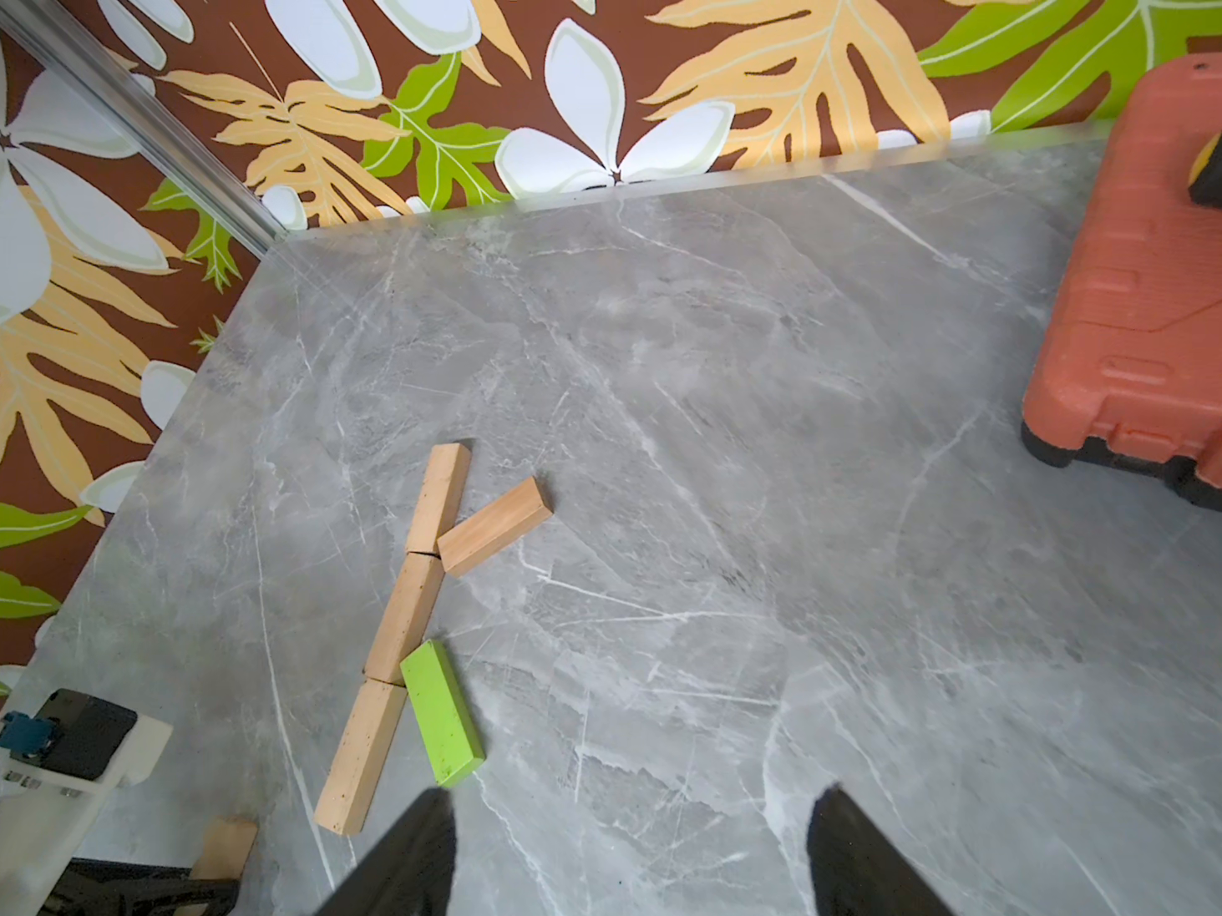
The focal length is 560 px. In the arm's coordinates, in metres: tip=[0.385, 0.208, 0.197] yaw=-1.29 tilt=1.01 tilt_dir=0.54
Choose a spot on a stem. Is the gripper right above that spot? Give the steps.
Stem: at (407, 616)
Spot straight below the gripper: (783, 824)
Error right in the image ≈ -0.215 m
Error up in the image ≈ 0.104 m
Image right, in the arm's axes = (cos(yaw), sin(yaw)) = (cos(-1.29), sin(-1.29)) = (0.277, -0.961)
Image up, in the arm's axes = (-sin(yaw), cos(yaw)) = (0.961, 0.277)
Move = error right × image right + error up × image up = -0.215 × (0.277, -0.961) + 0.104 × (0.961, 0.277) = (0.040, 0.235) m
Target = tip + move = (0.385, 0.208) + (0.040, 0.235) = (0.425, 0.443) m
Distance to move = √(0.040² + 0.235²) = 0.238 m
Lined up (within 0.02 m)? 0.238 ≥ 0.02, so no
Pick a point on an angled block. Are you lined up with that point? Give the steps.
Angled block: at (495, 524)
Spot straight below the gripper: (783, 824)
Error right in the image ≈ -0.158 m
Error up in the image ≈ 0.153 m
Image right, in the arm's axes = (cos(yaw), sin(yaw)) = (cos(-1.29), sin(-1.29)) = (0.277, -0.961)
Image up, in the arm's axes = (-sin(yaw), cos(yaw)) = (0.961, 0.277)
Move = error right × image right + error up × image up = -0.158 × (0.277, -0.961) + 0.153 × (0.961, 0.277) = (0.103, 0.194) m
Target = tip + move = (0.385, 0.208) + (0.103, 0.194) = (0.488, 0.402) m
Distance to move = √(0.103² + 0.194²) = 0.220 m
Lined up (within 0.02 m)? 0.220 ≥ 0.02, so no
